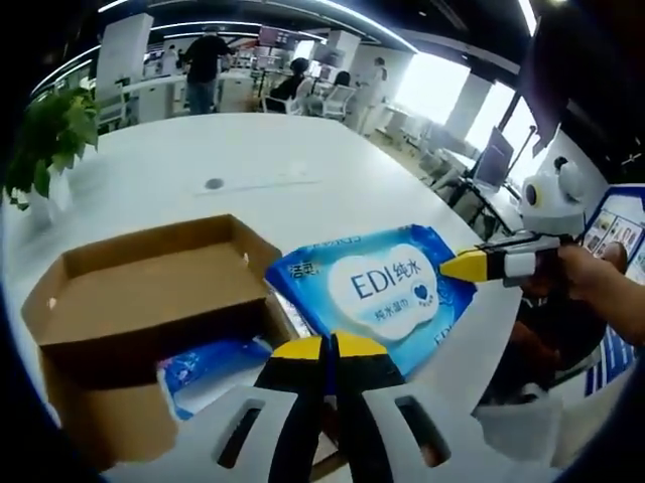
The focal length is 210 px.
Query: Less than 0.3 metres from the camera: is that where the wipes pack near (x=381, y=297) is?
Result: Yes.
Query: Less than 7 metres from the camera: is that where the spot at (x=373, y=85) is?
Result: Yes.
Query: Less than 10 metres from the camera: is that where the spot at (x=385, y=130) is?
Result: Yes.
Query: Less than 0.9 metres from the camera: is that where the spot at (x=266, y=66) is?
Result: No.
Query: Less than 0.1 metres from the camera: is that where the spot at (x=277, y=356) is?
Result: Yes.
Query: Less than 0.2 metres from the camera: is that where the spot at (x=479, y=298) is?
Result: No.
